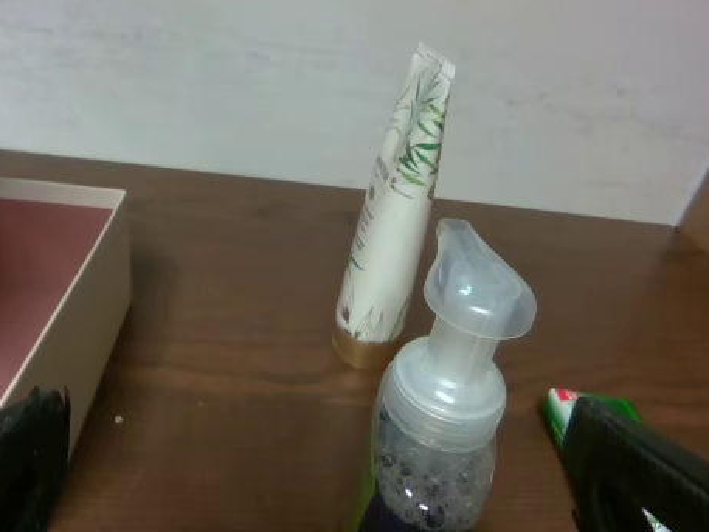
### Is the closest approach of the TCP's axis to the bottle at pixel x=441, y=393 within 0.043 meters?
No.

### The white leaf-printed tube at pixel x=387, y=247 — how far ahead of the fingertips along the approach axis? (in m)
0.205 meters.

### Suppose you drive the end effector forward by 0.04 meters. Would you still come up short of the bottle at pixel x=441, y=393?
Yes.

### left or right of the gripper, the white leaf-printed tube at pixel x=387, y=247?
Right.

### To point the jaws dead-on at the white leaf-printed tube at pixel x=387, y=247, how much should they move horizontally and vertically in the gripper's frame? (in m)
0.042 meters to the right, 0.053 meters down.

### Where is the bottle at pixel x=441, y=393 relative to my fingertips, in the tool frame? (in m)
0.041 meters to the right, 0.041 meters down, 0.060 meters forward.

